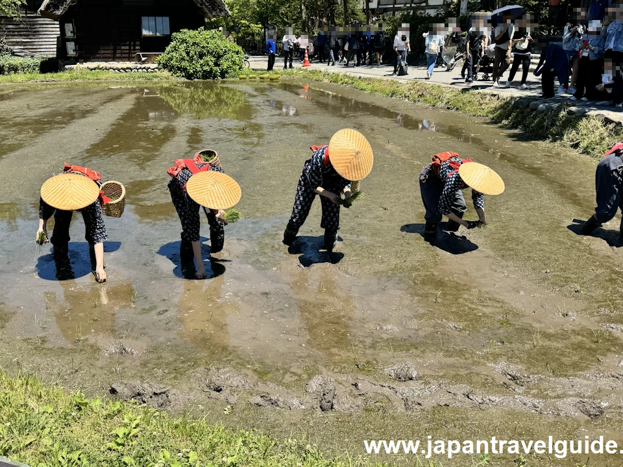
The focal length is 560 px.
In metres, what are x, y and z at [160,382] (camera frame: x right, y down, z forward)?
(-1.17, 1.16, 4.28)

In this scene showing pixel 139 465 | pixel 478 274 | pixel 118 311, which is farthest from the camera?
pixel 478 274

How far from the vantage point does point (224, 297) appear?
5643 millimetres

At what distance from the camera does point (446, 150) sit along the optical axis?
11440mm

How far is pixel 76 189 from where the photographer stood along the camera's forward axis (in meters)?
5.27

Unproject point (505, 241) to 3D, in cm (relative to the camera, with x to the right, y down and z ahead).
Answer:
(237, 10, 706)

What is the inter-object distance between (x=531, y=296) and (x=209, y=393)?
134 inches

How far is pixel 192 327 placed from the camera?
508 cm

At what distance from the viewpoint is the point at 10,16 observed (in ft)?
91.9

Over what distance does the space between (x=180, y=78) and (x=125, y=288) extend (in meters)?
21.3

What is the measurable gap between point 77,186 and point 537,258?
5068mm

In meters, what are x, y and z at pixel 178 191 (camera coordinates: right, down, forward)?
(-1.42, -0.45, 5.92)

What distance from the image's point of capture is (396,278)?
613 centimetres

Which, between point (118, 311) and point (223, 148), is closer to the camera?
point (118, 311)

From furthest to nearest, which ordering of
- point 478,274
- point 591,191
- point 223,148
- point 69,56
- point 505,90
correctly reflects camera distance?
point 69,56, point 505,90, point 223,148, point 591,191, point 478,274

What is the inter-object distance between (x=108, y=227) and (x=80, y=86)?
58.8ft

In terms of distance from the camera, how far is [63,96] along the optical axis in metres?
19.5

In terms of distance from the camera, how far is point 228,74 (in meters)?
25.9

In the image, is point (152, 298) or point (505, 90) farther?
point (505, 90)

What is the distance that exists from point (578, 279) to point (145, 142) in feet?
30.0

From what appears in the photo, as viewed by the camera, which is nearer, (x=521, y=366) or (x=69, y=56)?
(x=521, y=366)

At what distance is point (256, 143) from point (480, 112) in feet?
20.3

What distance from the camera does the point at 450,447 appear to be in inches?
147
